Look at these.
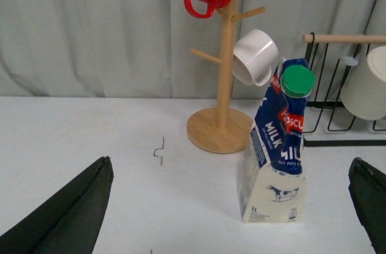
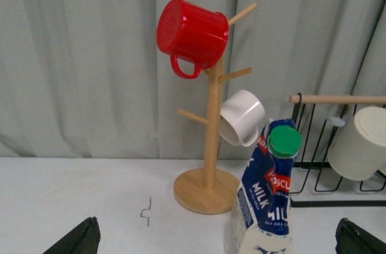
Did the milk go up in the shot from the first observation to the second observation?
no
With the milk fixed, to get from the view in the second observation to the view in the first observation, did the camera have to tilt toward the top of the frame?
no
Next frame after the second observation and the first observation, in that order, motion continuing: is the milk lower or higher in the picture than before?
higher
